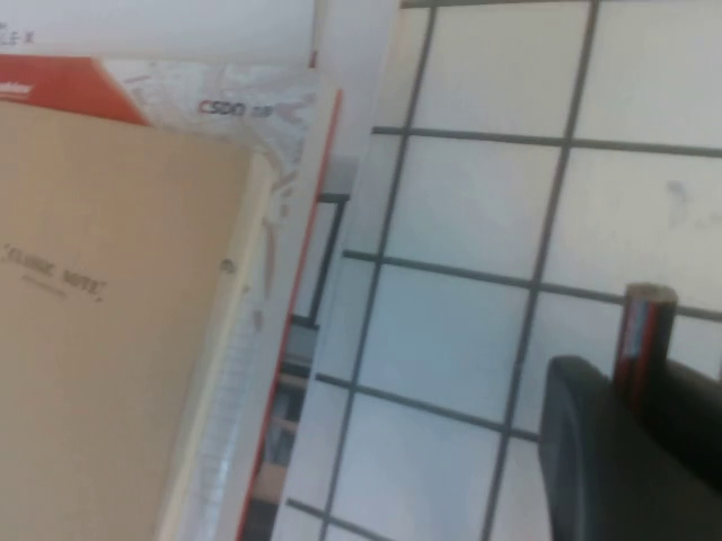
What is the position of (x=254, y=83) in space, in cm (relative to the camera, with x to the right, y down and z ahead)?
(-3.3, -6.6, 23.2)

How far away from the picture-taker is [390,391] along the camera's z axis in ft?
0.68

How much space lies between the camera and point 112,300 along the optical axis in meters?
0.23

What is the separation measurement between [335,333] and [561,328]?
0.231 ft

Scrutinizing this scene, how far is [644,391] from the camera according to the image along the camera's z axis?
11.0 cm

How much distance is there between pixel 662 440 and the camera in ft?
0.35

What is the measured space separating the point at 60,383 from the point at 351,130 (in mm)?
129

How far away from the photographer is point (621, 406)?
92 mm

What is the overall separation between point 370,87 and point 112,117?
98mm

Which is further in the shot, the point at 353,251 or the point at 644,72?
the point at 353,251

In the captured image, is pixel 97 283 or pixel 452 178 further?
pixel 97 283

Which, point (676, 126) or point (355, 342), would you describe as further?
point (355, 342)

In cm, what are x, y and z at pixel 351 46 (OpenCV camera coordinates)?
(0.0, -7.7, 22.6)

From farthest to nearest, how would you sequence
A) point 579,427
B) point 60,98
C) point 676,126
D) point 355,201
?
point 60,98, point 355,201, point 676,126, point 579,427

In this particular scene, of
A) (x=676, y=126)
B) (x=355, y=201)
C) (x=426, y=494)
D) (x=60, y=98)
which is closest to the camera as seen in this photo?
(x=676, y=126)

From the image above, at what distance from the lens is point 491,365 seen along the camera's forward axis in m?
0.19

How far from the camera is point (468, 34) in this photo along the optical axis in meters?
0.21

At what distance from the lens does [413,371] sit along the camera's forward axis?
20.5cm

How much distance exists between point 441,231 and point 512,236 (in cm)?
2.2

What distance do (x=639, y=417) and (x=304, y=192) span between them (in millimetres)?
133

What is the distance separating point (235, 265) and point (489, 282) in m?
0.08

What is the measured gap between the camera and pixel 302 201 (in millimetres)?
218

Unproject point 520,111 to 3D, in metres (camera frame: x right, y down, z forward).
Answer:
(0.048, -0.048, 0.197)
